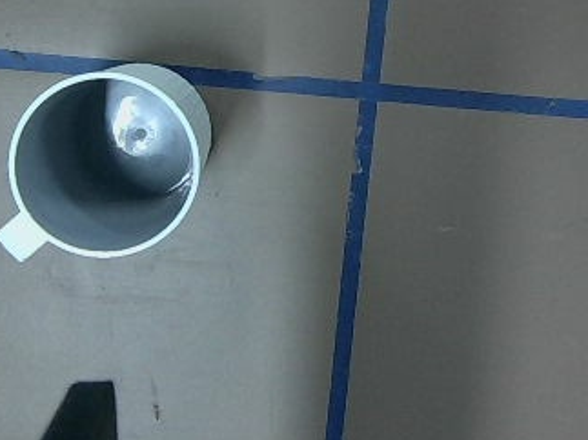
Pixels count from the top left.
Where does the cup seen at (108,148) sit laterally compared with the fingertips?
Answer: left: 12.1 centimetres
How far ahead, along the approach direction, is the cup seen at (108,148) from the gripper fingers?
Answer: 30.5 centimetres
